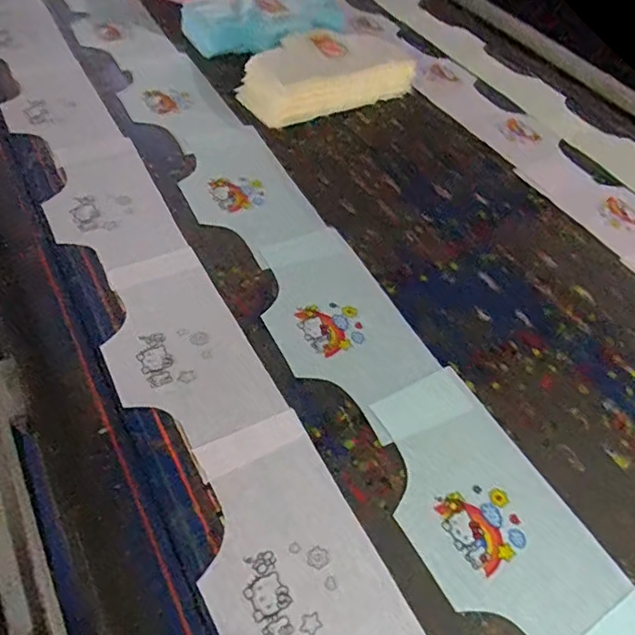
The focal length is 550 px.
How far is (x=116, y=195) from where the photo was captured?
30.55 inches

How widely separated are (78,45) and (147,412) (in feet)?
2.522

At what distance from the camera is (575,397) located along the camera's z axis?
650mm

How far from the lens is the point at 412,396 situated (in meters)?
0.621

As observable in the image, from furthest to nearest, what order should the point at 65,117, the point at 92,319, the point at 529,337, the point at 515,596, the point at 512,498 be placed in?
the point at 65,117 → the point at 529,337 → the point at 92,319 → the point at 512,498 → the point at 515,596

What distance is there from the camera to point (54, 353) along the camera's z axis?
617 millimetres

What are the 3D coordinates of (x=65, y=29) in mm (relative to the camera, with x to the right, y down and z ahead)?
(-459, -525, 1004)

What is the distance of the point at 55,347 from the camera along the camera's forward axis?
0.620m

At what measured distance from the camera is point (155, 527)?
49.9 cm

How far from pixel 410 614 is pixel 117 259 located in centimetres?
51.3

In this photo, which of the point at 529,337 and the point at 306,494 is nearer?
the point at 306,494

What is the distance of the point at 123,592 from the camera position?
464 mm

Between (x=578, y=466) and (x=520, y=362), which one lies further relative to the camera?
(x=520, y=362)

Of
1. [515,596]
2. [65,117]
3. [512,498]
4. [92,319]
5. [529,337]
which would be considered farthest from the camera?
[65,117]

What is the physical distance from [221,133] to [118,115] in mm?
167

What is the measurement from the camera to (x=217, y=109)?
0.937m

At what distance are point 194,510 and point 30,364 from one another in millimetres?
257

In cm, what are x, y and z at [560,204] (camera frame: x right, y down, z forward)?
(39.7, -18.5, 89.9)

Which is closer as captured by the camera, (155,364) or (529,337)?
(155,364)

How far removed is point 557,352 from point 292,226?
0.385 m

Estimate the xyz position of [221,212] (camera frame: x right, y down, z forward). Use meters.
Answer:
(-0.136, -0.149, 0.782)

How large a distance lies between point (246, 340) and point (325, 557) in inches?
9.93

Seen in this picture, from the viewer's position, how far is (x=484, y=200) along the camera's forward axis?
86.9 cm
